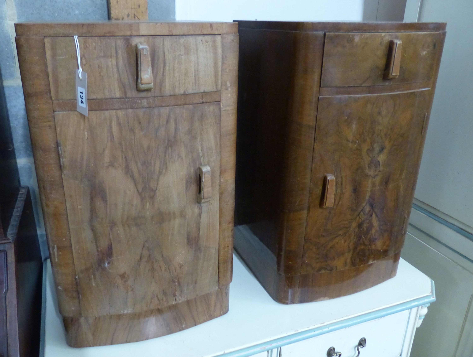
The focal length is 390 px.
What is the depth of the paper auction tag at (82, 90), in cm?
58.9
